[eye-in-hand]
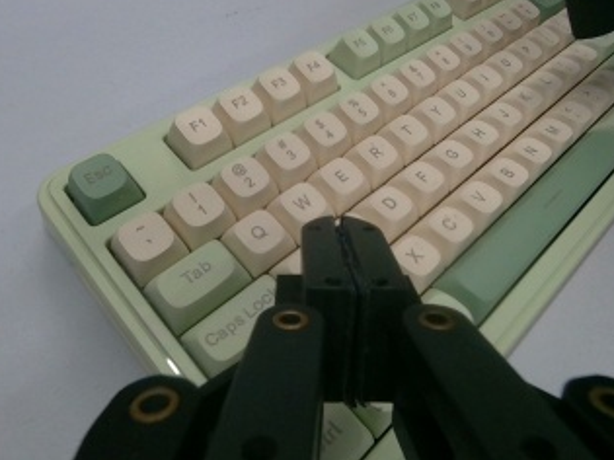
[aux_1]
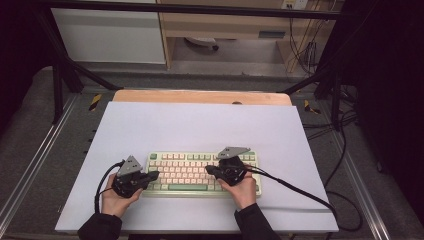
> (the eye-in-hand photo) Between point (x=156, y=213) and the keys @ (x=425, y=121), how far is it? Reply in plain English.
The estimated distance from point (x=156, y=213) to the keys @ (x=425, y=121) is 11.1 centimetres.
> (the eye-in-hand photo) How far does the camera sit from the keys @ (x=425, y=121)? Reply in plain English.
The camera is separated from the keys @ (x=425, y=121) by 17.4 centimetres.
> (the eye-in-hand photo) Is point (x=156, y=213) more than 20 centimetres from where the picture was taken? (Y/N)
N
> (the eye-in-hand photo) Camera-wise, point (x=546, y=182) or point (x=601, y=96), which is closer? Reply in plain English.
Between point (x=546, y=182) and point (x=601, y=96), the one that comes first in depth is point (x=546, y=182).
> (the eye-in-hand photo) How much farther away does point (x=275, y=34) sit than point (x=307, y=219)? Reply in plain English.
From the viewpoint, point (x=275, y=34) is farther than point (x=307, y=219) by approximately 11.2 centimetres.
